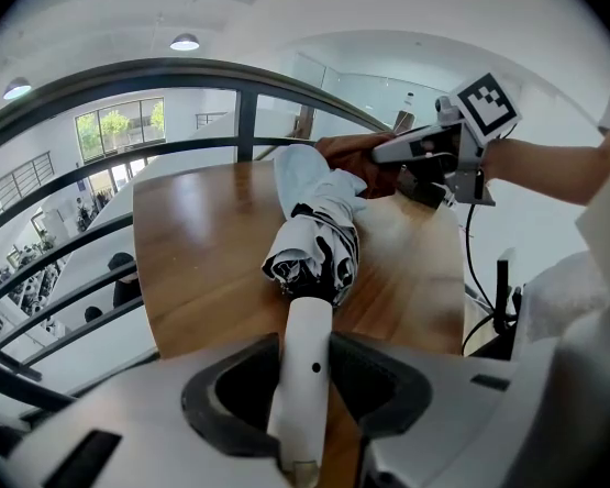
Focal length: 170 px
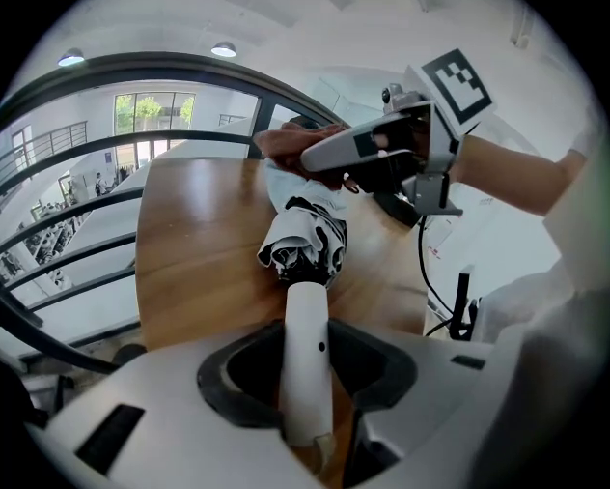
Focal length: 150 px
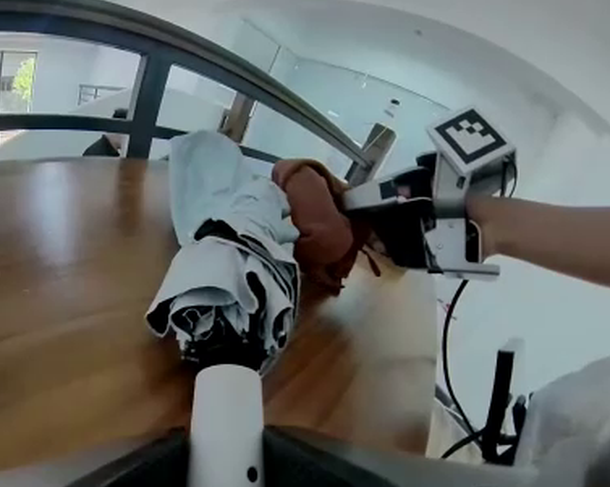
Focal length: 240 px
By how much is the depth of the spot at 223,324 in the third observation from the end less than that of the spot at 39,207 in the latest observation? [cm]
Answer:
4.1
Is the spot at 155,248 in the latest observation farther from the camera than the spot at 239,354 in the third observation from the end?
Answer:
yes
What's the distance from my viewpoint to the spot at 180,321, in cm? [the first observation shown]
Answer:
11.0
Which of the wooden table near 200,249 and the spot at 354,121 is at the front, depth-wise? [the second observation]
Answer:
wooden table near 200,249
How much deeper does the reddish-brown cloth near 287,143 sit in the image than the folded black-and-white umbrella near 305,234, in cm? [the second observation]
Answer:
2.6
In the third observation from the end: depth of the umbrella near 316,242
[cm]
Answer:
11.8
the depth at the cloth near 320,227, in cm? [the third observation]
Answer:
27.2
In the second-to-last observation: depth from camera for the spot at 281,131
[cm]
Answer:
14.4
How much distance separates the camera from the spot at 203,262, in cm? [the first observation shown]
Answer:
16.1
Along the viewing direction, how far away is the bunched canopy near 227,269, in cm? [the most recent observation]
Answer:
11.6
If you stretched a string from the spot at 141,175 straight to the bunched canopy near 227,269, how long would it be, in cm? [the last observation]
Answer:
34.9
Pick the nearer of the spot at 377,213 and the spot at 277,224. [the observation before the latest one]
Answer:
spot at 277,224
